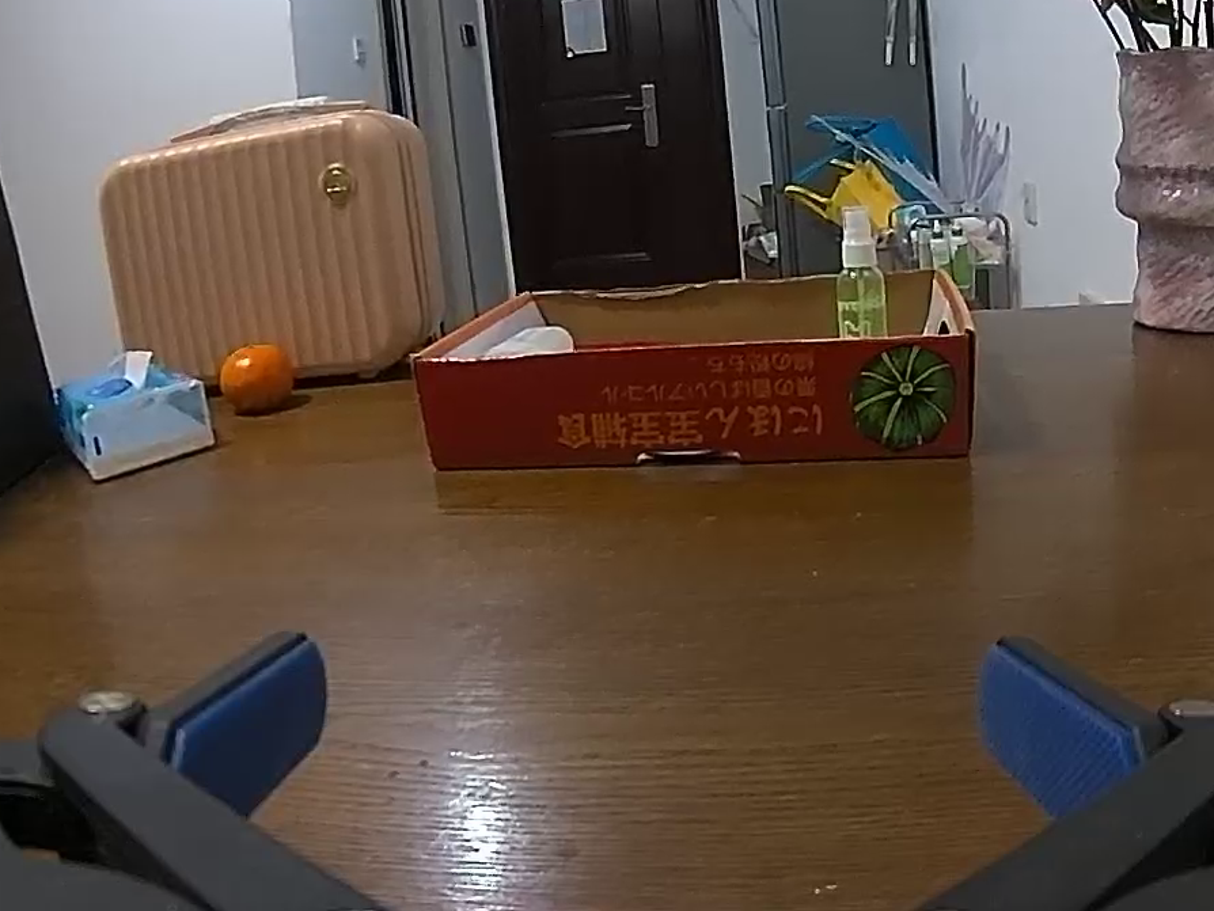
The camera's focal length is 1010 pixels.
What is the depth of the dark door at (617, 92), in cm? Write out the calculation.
True size ≈ 115.7 cm
Endpoints: (495, 104), (721, 82)
Size in pixels = √((721 − 495)² + (104 − 82)²) = 227 px
Depth = focal length × true size / size in pixels = 1010 × 115.7 / 227 = 514.8 cm
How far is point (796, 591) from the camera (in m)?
0.41
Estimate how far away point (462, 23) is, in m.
4.60
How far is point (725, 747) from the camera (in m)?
0.32
